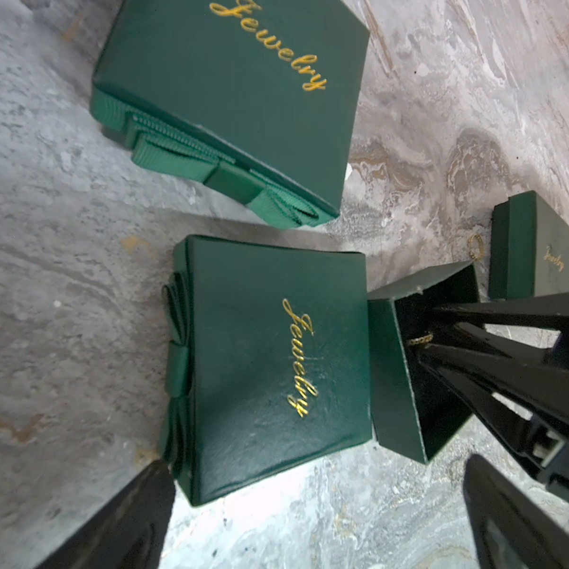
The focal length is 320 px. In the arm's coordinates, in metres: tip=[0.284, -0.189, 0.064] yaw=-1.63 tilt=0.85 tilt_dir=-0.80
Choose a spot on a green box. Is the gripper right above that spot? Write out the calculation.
Green box: pixel (248, 423)
Spot straight below the gripper: (271, 445)
Offset right in the image ≈ -0.010 m
Offset up in the image ≈ 0.008 m
Image right, in the arm's axes = (cos(yaw), sin(yaw)) = (cos(-1.63), sin(-1.63)) = (-0.059, -0.998)
Image up, in the arm's axes = (-sin(yaw), cos(yaw)) = (0.998, -0.059)
Move = offset right · image right + offset up · image up = -0.010 · (-0.059, -0.998) + 0.008 · (0.998, -0.059) = (0.009, 0.010) m
Target = tip + move = (0.284, -0.189) + (0.009, 0.010) = (0.293, -0.179) m
Length of the move = √(0.009² + 0.010²) = 0.013 m
Lined up (within 0.02 m)? 0.013 < 0.02, so yes
